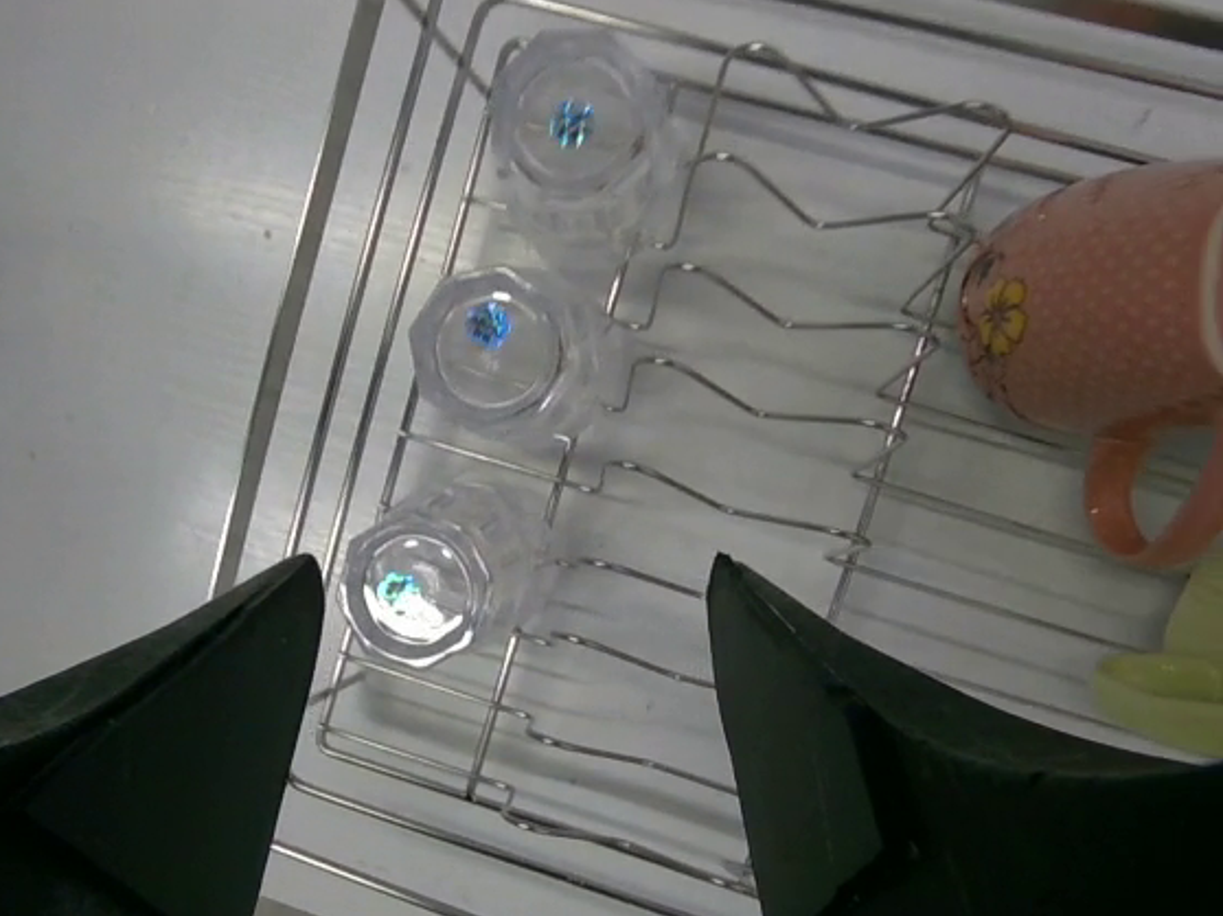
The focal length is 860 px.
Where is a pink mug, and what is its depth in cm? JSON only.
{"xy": [1094, 325], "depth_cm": 22.2}
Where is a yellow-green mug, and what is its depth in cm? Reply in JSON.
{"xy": [1171, 687], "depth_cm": 26.7}
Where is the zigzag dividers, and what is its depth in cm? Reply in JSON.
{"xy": [792, 415], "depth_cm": 33.1}
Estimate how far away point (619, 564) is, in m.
0.344
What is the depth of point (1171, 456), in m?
0.312
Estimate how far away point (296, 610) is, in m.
0.136
